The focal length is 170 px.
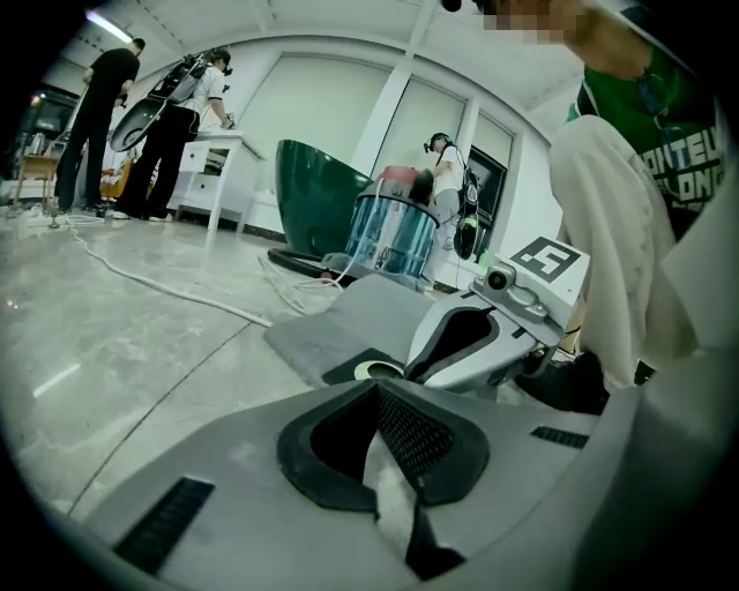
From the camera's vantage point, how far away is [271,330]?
20.9 cm

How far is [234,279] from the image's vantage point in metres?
0.329

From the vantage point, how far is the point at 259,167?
1.271 metres

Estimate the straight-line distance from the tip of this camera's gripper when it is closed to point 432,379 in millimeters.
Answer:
34

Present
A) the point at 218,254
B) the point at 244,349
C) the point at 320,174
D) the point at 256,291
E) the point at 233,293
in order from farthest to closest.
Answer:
1. the point at 320,174
2. the point at 218,254
3. the point at 256,291
4. the point at 233,293
5. the point at 244,349

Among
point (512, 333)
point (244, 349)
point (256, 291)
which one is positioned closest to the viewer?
point (512, 333)

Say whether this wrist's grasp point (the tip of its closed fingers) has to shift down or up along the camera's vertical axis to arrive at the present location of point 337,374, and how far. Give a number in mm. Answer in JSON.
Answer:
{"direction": "down", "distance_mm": 33}

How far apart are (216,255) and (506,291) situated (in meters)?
0.718

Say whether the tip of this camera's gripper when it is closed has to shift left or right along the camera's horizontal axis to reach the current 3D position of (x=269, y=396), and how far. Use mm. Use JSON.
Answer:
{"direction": "left", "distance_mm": 97}

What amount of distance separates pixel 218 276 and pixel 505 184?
2.963 meters

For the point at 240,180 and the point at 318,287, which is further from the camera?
the point at 240,180

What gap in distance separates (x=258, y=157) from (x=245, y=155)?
0.194 m

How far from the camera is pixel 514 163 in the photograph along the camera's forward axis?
1.624 metres

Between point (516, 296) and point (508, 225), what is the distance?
7.742 ft

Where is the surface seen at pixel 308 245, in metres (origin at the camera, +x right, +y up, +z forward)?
(-0.402, 0.309, 1.023)

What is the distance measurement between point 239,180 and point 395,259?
5.220ft

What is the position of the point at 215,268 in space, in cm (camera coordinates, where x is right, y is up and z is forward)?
(-39.6, 6.7, 34.7)

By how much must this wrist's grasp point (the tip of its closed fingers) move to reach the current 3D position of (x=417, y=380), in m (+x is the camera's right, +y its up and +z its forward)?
(0.023, -0.009, 0.008)

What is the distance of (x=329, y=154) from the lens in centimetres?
151.1

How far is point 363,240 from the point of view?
528mm

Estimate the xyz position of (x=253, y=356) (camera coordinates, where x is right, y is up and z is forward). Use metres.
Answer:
(-0.129, -0.065, 0.160)

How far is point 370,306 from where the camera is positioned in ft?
0.956

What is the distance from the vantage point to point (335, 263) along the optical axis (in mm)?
538

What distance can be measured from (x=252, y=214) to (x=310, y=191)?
3.402 ft

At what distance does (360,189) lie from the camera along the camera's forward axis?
906 mm

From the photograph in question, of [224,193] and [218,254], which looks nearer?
[218,254]

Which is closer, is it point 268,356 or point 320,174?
point 268,356
